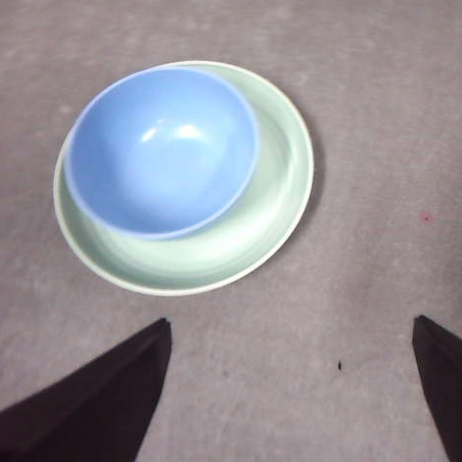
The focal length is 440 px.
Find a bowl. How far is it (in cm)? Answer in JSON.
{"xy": [161, 148], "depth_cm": 37.3}
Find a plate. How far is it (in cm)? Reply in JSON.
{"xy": [273, 203], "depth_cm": 35.2}
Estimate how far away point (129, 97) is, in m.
0.346
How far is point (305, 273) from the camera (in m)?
0.338
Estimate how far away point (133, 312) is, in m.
0.332
